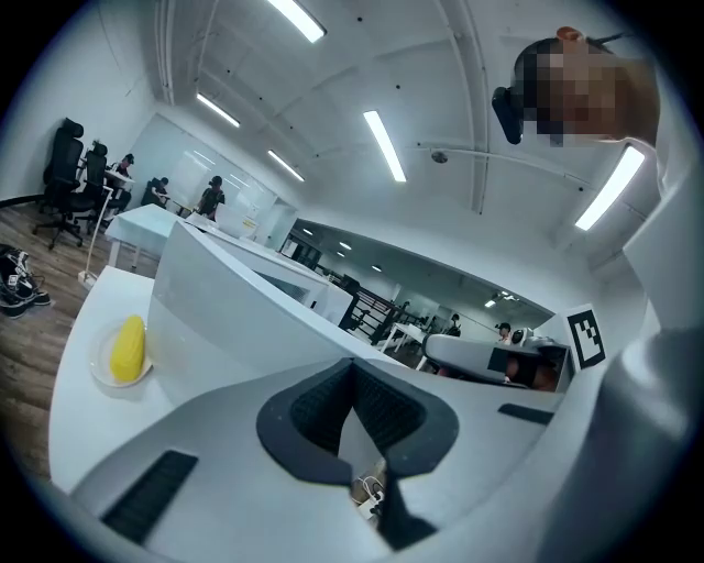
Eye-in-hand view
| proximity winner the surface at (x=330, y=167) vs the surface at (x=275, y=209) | The surface at (x=330, y=167) |
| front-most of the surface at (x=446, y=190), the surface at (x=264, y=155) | The surface at (x=446, y=190) |
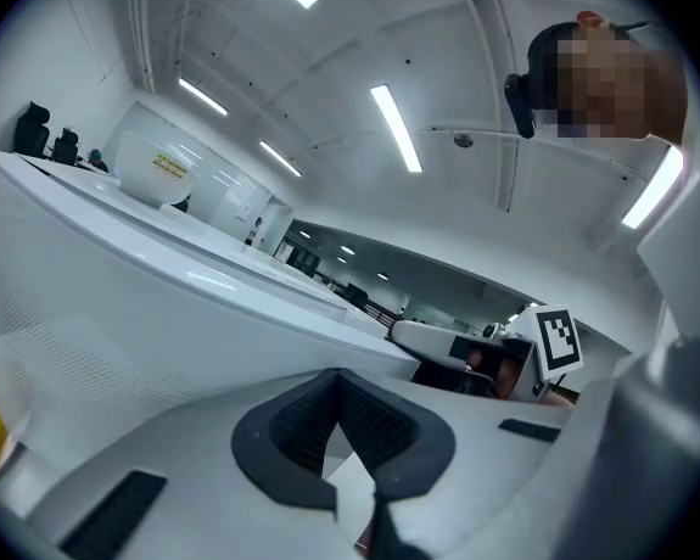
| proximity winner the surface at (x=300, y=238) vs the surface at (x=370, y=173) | The surface at (x=370, y=173) |
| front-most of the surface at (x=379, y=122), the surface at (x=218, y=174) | The surface at (x=379, y=122) |
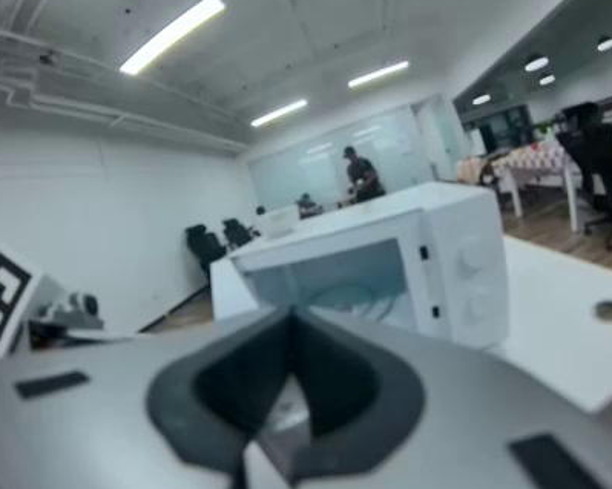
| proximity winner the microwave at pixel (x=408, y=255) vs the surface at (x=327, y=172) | The microwave at pixel (x=408, y=255) |
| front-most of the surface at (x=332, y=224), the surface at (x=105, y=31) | The surface at (x=332, y=224) |
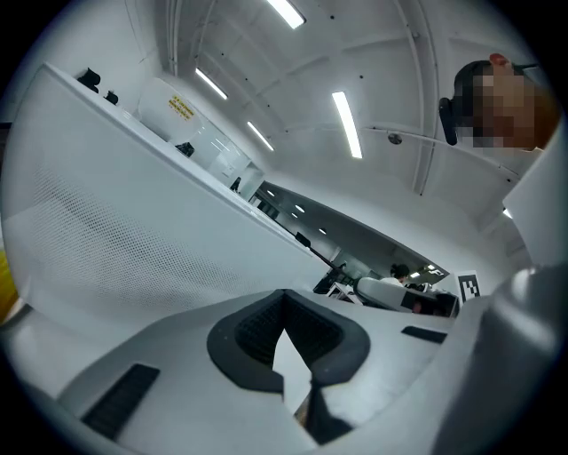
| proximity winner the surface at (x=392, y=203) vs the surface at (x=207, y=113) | The surface at (x=392, y=203) |
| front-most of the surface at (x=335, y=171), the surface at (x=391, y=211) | The surface at (x=391, y=211) |
